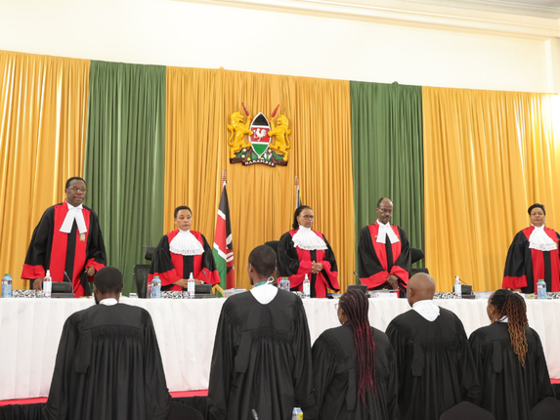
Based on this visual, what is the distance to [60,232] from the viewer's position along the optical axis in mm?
6939

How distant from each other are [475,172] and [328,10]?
12.9ft

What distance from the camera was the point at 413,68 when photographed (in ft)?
37.5

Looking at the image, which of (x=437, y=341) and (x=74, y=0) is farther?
(x=74, y=0)

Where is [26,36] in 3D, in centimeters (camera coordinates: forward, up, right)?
(961, 272, -397)

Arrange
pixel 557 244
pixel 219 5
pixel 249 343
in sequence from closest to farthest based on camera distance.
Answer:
pixel 249 343, pixel 557 244, pixel 219 5

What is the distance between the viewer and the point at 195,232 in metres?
7.71

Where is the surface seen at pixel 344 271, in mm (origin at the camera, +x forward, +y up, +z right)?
(10243, -1022, 1078)

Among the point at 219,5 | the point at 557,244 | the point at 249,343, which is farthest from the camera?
the point at 219,5

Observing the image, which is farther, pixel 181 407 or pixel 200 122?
pixel 200 122

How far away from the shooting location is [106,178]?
30.9ft

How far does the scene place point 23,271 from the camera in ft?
22.0

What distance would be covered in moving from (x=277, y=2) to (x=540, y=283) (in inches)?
254

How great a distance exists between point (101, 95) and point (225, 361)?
6.71 m

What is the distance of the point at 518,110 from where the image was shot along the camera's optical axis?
38.0ft

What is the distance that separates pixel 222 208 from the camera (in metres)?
9.55

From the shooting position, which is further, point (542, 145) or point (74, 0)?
point (542, 145)

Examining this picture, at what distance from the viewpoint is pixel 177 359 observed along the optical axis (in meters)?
5.56

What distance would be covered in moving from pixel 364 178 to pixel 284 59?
2.51 meters

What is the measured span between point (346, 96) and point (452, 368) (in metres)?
7.00

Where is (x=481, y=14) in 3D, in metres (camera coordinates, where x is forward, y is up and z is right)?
(11.60, 3.71, 3.81)

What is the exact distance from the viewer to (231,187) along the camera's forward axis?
1005cm

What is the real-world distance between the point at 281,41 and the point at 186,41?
167 cm
